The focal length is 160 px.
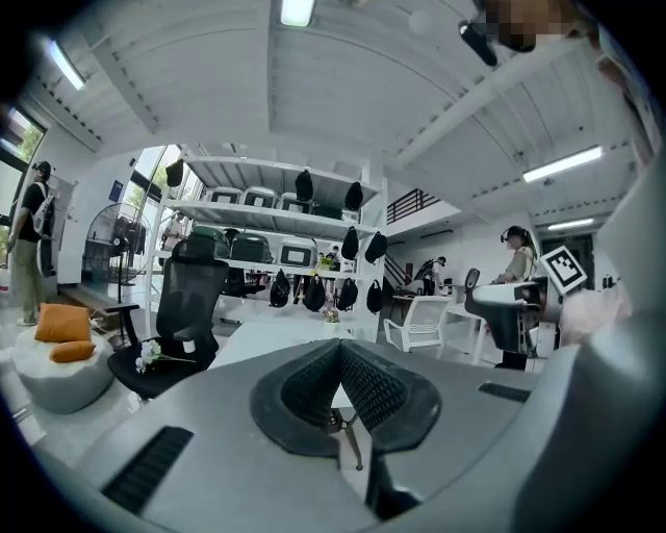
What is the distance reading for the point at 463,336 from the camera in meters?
2.356

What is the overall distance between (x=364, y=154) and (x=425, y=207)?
286.2cm

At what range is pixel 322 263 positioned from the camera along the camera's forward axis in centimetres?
160.6

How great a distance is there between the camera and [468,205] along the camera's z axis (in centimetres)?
261.4

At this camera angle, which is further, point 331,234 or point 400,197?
point 400,197

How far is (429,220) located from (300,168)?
379.0 centimetres

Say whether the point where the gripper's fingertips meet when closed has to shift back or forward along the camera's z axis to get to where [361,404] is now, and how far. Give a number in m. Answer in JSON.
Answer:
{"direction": "back", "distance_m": 0.031}

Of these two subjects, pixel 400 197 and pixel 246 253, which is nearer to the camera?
pixel 246 253

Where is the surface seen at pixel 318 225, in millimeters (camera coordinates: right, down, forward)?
(-147, -344, 1355)

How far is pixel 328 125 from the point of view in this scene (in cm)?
164.6

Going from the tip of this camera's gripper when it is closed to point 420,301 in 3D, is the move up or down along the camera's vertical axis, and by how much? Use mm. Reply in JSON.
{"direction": "down", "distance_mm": 265}

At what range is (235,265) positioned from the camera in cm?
101.8

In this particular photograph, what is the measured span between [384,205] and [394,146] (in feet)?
4.290

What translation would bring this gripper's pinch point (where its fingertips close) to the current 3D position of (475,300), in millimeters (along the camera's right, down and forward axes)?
(217, 5, 92)

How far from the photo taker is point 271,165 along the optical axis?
1.116m

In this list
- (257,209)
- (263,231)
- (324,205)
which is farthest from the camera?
(263,231)

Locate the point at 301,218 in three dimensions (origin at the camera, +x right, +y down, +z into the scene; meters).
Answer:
(-0.264, -0.356, 1.165)

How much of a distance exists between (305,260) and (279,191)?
2.994 feet

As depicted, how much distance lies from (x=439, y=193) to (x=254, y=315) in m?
3.287

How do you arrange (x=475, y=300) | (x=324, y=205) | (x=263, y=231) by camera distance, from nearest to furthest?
(x=475, y=300) < (x=324, y=205) < (x=263, y=231)

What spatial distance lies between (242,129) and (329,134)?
3.753ft

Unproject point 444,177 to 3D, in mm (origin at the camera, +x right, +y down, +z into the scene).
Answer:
(1911, -1525, 2221)

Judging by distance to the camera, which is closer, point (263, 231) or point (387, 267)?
point (263, 231)

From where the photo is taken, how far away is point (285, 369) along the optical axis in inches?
2.70

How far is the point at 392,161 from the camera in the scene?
2.053m

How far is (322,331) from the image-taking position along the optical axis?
0.909 m

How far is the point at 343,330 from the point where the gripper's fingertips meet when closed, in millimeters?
930
